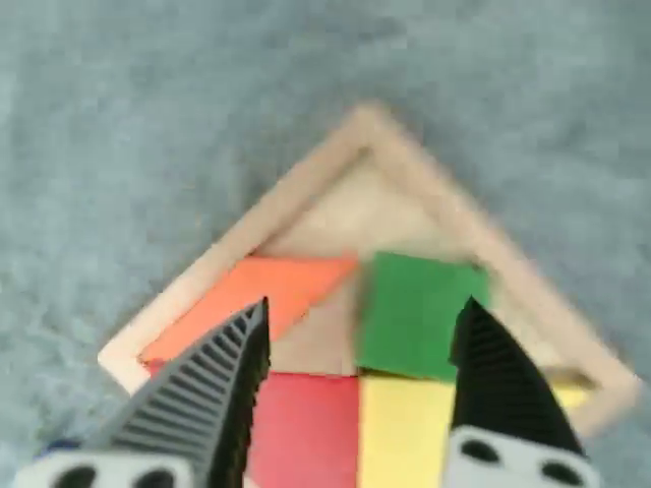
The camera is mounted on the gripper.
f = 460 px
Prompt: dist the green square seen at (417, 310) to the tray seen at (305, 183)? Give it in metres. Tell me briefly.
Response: 0.045 m

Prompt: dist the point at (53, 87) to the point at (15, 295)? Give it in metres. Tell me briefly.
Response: 0.064 m

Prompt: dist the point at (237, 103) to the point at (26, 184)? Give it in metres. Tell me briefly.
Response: 0.063 m

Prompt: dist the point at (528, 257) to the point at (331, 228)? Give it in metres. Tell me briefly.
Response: 0.054 m

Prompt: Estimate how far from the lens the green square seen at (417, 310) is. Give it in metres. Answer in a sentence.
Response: The camera is 0.122 m from the green square seen at (417, 310).

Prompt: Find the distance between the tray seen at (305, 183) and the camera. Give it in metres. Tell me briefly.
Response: About 0.122 m from the camera.

